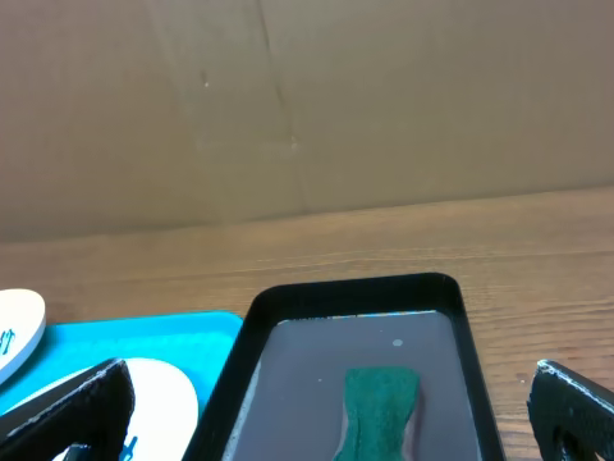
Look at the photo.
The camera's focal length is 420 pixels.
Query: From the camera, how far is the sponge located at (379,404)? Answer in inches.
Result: 10.8 inches.
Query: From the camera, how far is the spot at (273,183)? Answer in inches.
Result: 25.7 inches.
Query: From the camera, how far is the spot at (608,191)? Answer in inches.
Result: 21.1 inches.
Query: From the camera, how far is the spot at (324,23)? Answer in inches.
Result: 20.7 inches.
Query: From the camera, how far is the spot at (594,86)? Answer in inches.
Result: 19.5 inches.
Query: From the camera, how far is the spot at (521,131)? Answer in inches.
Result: 21.2 inches.
